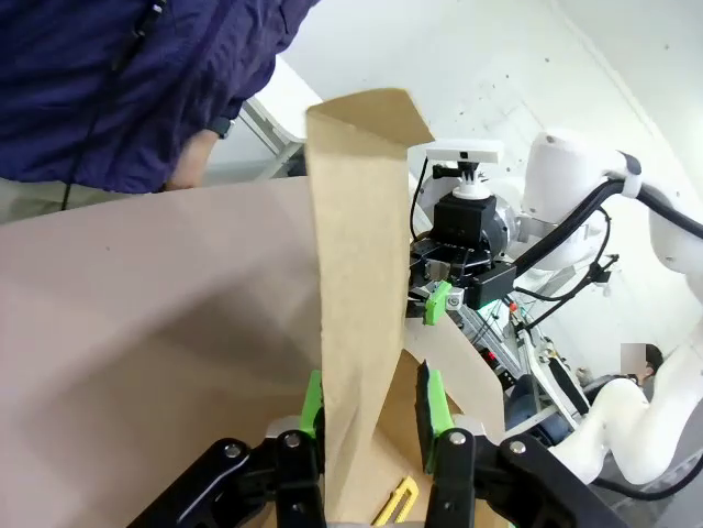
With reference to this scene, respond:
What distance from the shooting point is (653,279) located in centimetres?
277.5

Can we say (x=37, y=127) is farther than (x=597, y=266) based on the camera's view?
No

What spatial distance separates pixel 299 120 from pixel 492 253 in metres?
0.691

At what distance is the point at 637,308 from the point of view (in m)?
2.881

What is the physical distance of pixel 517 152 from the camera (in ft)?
9.368

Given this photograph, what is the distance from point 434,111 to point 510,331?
6.064 feet

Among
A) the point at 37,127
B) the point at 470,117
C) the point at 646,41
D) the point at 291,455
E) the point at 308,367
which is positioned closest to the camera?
the point at 291,455

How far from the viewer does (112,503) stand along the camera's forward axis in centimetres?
16.8

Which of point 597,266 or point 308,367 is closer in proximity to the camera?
point 308,367

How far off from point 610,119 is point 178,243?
335.1cm

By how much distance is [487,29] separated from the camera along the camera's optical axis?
2623 millimetres

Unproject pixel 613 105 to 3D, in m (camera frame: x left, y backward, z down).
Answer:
(-2.096, -2.515, -1.318)

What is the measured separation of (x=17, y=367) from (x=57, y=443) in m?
0.051

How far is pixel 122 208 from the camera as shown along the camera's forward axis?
31.8 cm

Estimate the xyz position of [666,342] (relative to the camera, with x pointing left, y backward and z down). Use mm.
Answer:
(-2946, -2865, 680)

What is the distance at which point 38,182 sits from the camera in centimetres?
26.3

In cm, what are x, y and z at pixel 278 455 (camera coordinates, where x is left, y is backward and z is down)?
(2.0, -10.1, 5.1)

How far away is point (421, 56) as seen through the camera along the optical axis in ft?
9.261

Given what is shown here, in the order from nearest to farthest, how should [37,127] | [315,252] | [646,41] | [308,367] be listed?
[37,127]
[308,367]
[315,252]
[646,41]

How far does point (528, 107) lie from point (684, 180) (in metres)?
1.547

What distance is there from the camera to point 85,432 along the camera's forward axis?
183mm

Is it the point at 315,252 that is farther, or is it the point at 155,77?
the point at 315,252

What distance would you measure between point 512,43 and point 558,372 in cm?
245.4
